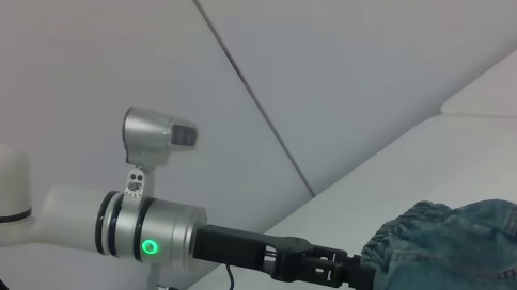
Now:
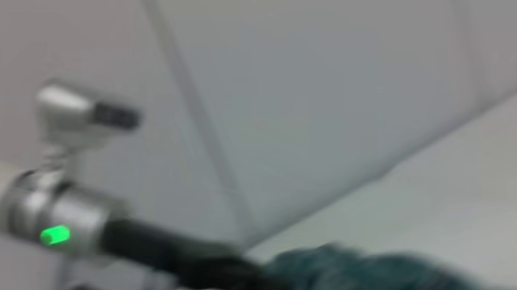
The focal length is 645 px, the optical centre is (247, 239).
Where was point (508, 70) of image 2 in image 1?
out of view
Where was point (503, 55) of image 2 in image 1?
out of view
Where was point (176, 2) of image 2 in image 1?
out of view
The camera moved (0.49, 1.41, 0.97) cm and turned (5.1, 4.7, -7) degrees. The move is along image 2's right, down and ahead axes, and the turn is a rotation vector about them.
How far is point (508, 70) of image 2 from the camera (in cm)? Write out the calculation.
Same point in image 1: out of view, so can't triangulate
Estimated depth ≈ 94.9 cm
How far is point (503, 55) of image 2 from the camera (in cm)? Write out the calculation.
Same point in image 1: out of view, so can't triangulate
Estimated depth ≈ 93.7 cm
